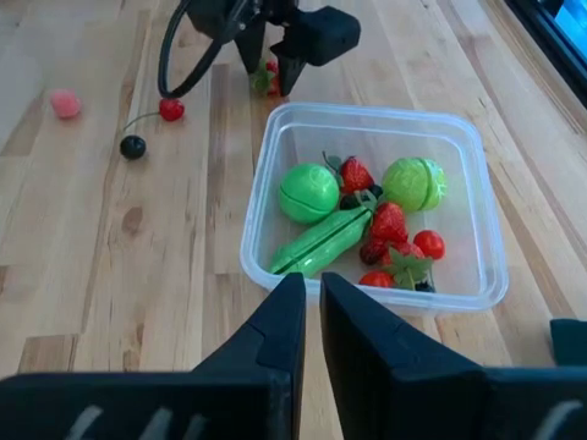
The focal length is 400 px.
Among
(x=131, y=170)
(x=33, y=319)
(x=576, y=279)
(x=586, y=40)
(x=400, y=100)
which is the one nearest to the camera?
(x=33, y=319)

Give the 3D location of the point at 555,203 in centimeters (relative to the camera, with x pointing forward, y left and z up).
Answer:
(41.3, -26.4, 1.7)

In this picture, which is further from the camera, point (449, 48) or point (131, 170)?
point (449, 48)

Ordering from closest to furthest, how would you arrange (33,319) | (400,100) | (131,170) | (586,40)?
(33,319) < (131,170) < (400,100) < (586,40)

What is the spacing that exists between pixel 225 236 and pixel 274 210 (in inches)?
2.11

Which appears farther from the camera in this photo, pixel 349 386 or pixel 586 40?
pixel 586 40

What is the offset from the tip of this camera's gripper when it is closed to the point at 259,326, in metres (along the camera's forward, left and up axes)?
(-0.037, 0.011, 0.000)

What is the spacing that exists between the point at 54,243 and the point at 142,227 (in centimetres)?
8.3

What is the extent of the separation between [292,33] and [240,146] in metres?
0.130

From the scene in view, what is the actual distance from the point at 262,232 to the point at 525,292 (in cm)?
23.7

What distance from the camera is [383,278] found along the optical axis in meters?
0.324

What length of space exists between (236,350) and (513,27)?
70.5 centimetres

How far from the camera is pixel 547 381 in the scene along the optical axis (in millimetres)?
36

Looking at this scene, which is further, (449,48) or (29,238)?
(449,48)

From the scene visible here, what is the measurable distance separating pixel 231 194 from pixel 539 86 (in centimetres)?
42.3

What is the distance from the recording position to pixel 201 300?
33.9 cm

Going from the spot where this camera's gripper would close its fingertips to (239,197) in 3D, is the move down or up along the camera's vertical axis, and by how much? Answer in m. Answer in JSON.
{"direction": "up", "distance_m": 0.042}

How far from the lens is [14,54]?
53.8cm

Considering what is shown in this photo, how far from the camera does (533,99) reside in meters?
0.508

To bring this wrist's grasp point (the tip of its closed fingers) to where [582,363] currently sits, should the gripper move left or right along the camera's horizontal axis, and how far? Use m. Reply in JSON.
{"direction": "right", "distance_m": 0.217}

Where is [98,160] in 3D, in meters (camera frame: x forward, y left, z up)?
(0.427, 0.217, 0.066)

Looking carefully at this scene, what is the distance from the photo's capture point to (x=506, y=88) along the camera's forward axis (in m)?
0.519

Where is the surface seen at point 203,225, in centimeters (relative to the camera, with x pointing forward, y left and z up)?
(38.3, 8.8, -0.5)

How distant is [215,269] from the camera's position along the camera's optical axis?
13.99 inches

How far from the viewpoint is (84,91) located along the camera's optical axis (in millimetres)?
495

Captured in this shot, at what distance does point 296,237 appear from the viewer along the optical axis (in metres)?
0.371

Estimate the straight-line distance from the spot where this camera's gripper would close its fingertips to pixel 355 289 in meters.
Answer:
0.019
